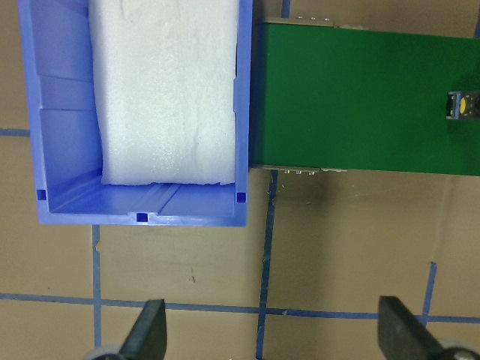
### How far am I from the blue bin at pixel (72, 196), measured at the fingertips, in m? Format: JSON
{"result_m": 0.292}

